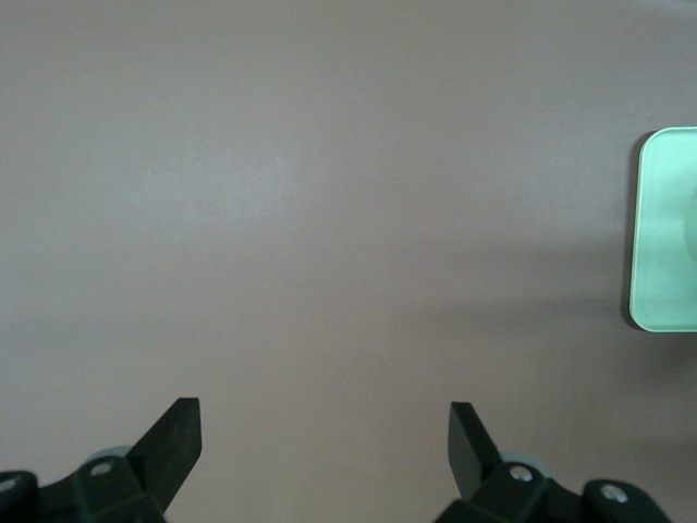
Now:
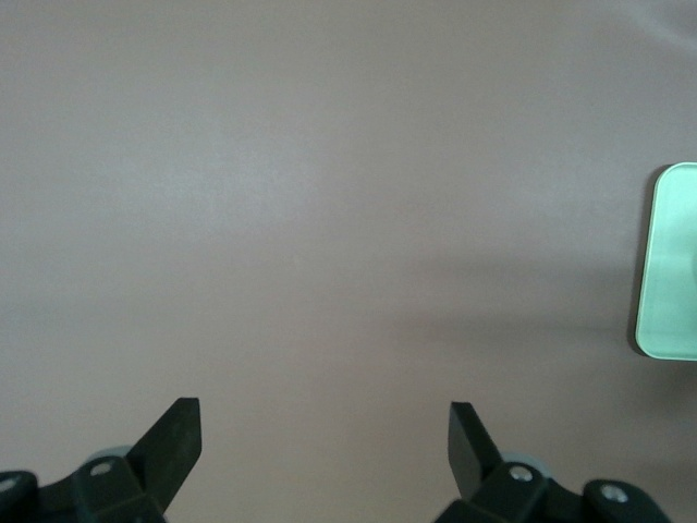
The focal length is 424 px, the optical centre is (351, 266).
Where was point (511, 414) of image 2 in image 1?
[507, 397]
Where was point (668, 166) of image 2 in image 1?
[652, 132]
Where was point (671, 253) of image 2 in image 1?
[661, 222]
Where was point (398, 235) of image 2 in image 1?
[379, 223]
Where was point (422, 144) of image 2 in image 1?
[396, 129]
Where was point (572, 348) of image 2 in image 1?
[565, 326]
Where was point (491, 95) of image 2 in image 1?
[464, 73]
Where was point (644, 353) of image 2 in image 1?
[639, 327]
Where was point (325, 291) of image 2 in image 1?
[310, 284]
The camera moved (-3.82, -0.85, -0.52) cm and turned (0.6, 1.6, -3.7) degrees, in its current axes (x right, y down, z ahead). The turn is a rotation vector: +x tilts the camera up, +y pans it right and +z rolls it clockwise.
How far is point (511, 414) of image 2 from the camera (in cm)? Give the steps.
Same point in image 1: (507, 397)
Lens distortion: small
With the camera's turn undone = (507, 397) rotated by (-0.6, -1.6, 3.7) degrees = (485, 410)
Shift in x = 485 - 511 = -26 px
Pixels from centre = 485 - 351 = 134 px
Depth = (focal length * move right - pixels from centre * move ahead) / shift = (424 * (-3.82) - 134 * (-0.52)) / (-26) = (-1619.68 - (-69.68)) / (-26) = -1550 / (-26) = 59.6 cm
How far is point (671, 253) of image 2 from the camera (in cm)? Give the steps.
Same point in image 1: (661, 222)
Lens distortion: small
With the camera's turn undone = (661, 222) rotated by (-0.6, -1.6, 3.7) degrees = (645, 247)
Shift in x = 645 - 671 = -26 px
Pixels from centre = 645 - 351 = 294 px
Depth = (focal length * move right - pixels from centre * move ahead) / shift = (424 * (-3.82) - 294 * (-0.52)) / (-26) = (-1619.68 - (-152.88)) / (-26) = -1466.8 / (-26) = 56.4 cm
